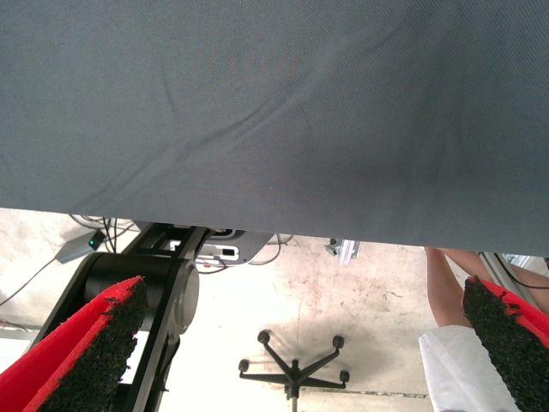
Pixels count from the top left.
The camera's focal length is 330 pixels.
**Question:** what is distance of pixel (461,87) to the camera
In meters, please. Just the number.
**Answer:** 0.174

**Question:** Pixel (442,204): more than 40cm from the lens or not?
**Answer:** No

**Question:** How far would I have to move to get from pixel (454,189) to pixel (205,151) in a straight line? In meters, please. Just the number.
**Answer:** 0.160

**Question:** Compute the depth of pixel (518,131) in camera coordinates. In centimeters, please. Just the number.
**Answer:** 18.8

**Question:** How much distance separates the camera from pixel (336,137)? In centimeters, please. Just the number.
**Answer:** 19.5

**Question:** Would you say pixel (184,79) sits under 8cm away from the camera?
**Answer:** No

